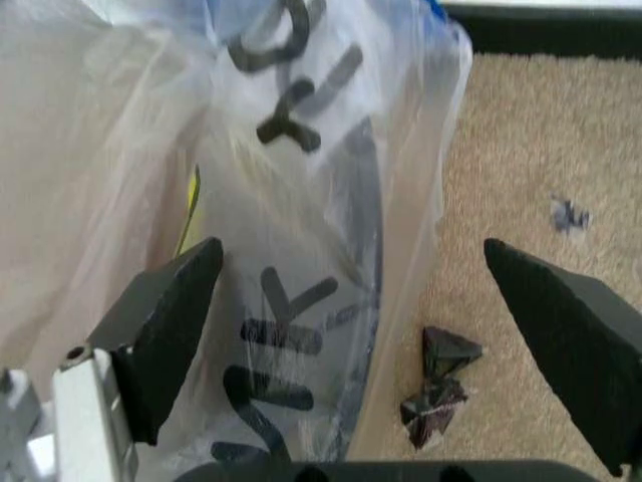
The Euclidean distance from the surface at (x=531, y=158) to the surface at (x=452, y=199) measures 9.7 centimeters.
The distance between the lens and the surface at (x=621, y=175) is 35.5 centimeters.
A straight line from the surface at (x=621, y=175) to the surface at (x=551, y=416) would be 21.6 centimeters long.
From the viewpoint of this photo, the surface at (x=531, y=158) is 37.4 centimeters away.
For the surface at (x=452, y=199) versus the surface at (x=551, y=416), the deeper object is the surface at (x=452, y=199).
The estimated depth of the surface at (x=580, y=451) from the camera is 29.9 centimeters.
